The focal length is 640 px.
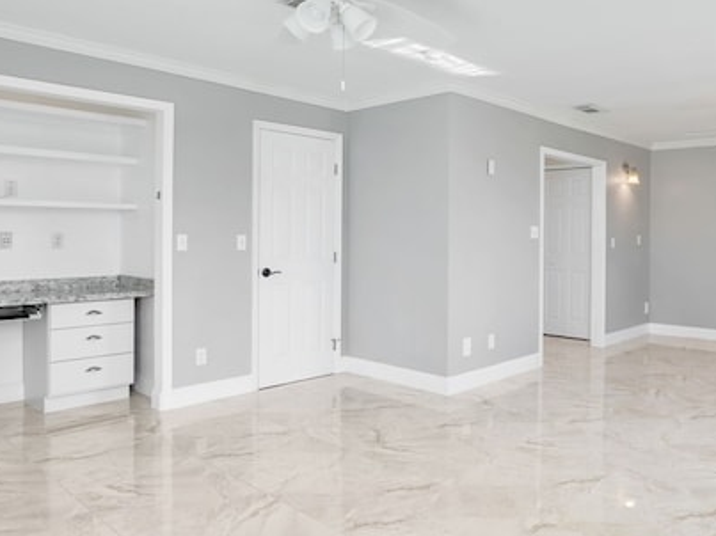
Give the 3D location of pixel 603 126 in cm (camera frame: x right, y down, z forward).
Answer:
(255, -147, 640)

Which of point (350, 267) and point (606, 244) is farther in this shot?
point (606, 244)

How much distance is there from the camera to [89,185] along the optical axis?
510 cm

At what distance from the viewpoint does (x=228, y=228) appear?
4884mm

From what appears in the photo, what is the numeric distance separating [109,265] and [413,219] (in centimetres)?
242

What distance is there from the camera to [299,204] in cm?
534

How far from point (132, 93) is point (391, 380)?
2.91 meters

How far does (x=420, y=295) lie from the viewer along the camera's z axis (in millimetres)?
5054

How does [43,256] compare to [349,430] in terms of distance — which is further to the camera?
[43,256]

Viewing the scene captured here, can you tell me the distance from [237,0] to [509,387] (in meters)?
3.49

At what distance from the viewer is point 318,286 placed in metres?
5.53

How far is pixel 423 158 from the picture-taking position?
4.98 metres

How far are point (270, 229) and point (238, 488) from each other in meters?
2.37

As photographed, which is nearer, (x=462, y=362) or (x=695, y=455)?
(x=695, y=455)

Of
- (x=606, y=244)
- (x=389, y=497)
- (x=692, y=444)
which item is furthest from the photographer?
(x=606, y=244)

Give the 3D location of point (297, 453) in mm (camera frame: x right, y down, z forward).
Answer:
(-331, 1046, 3733)

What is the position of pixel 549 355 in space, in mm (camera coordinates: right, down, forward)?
(1932, 880, 6337)

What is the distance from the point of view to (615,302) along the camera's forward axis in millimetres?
7036

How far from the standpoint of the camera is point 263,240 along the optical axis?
514cm

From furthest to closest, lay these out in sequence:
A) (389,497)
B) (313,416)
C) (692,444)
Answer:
(313,416) → (692,444) → (389,497)

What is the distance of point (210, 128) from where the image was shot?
4.74 m

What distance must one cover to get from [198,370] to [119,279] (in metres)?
1.05

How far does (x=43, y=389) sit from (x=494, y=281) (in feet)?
11.1
